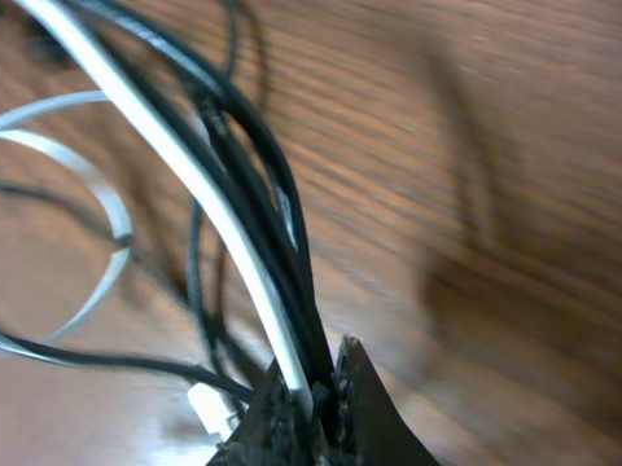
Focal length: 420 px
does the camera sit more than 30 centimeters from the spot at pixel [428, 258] No.
